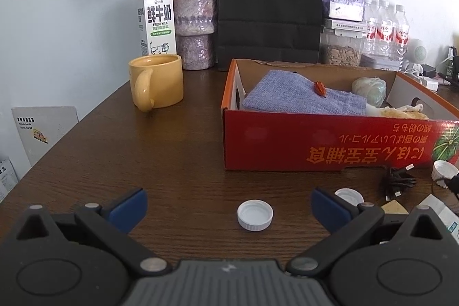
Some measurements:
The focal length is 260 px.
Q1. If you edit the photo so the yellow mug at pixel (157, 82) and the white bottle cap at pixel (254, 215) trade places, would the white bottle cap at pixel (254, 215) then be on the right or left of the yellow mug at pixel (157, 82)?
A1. Left

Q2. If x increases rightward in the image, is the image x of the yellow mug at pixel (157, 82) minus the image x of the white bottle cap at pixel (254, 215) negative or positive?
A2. Negative

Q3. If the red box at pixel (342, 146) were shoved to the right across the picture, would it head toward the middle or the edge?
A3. The edge

